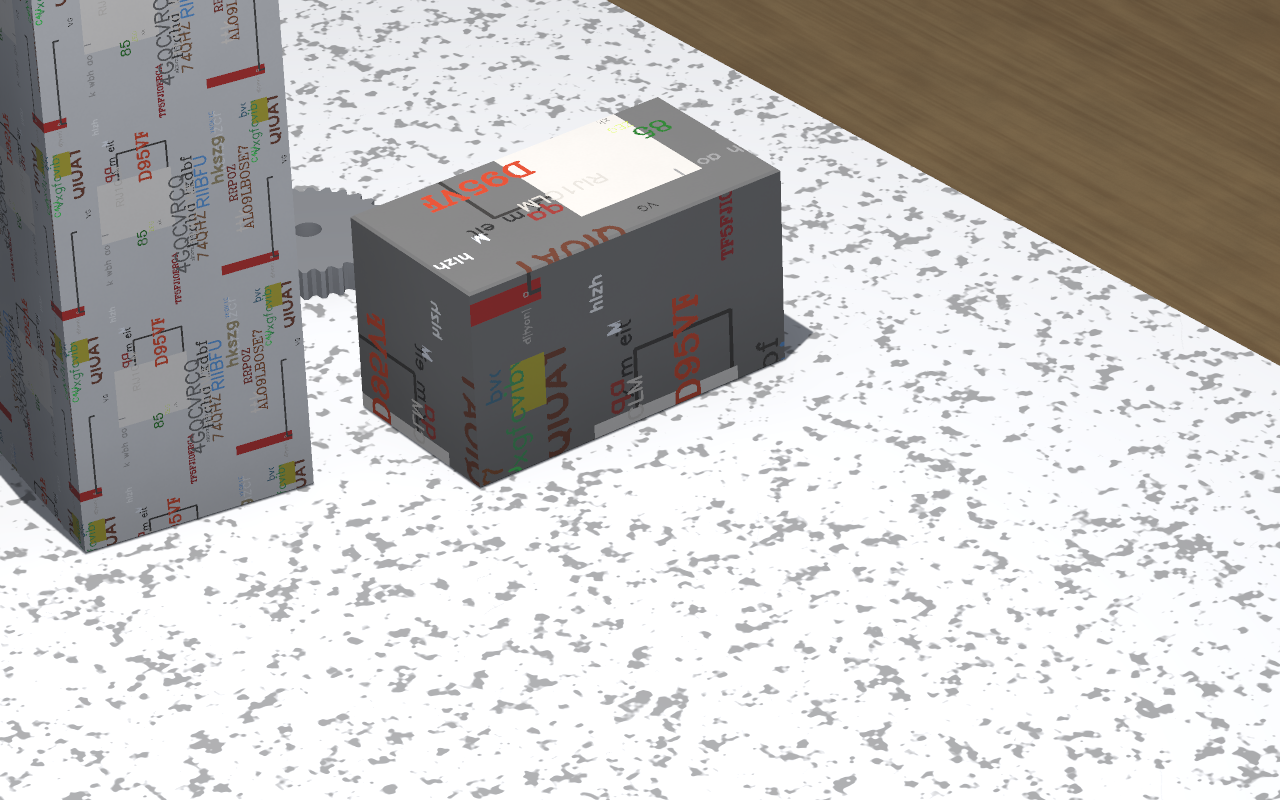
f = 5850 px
### how far is the box at (x=569, y=289) from the point at (x=774, y=75) in real life
In cm, please. Reply in plain English.
They're about 186 cm apart.

### Estimate the distance from the camera to the point at (x=643, y=179). In cm, please. Reply in plain English.
About 177 cm.

### the depth at the box at (x=569, y=289) in cm? Reply in plain English.
Its depth is about 174 cm.

### Relative to the camera, is the point at (x=774, y=75) nearer than the point at (x=237, y=13)?
nope

### does the point at (x=391, y=289) exceed 300 cm in distance from the camera
nope

